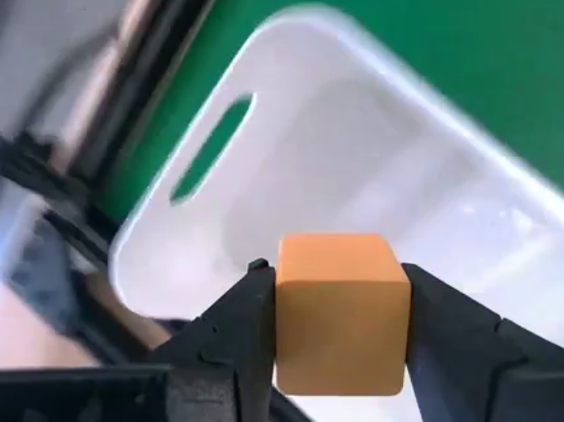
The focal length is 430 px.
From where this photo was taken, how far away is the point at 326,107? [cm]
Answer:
About 21.4 cm
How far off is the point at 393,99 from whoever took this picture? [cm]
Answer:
About 20.3 cm
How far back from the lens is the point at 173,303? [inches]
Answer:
About 8.0 in
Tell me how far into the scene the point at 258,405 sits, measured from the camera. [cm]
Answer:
About 7.7 cm
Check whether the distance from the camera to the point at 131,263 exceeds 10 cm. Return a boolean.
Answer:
True
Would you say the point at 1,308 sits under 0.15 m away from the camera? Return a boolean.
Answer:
False
